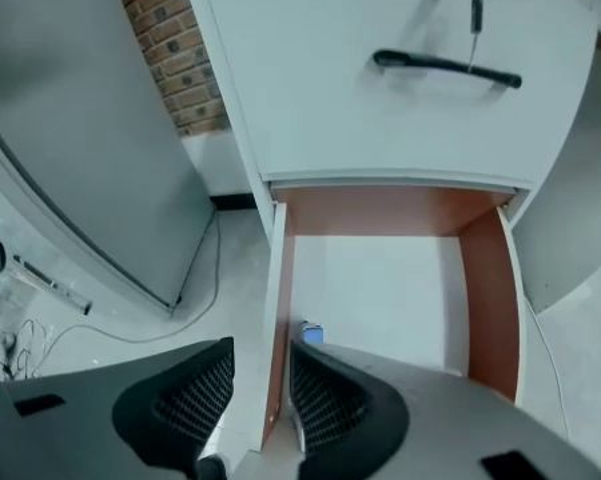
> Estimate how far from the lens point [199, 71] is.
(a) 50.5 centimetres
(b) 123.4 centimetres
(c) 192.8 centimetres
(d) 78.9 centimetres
(a)
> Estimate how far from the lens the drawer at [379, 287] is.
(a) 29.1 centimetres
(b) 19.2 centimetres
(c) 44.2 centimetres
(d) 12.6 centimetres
(a)
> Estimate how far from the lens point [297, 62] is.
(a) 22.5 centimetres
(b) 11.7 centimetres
(b)
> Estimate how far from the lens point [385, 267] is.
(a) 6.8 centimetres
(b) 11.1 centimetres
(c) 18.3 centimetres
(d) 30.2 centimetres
(d)
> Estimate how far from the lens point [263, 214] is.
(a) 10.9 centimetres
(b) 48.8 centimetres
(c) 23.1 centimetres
(c)
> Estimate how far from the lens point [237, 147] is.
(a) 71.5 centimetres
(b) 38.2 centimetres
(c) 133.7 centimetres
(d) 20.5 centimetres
(a)
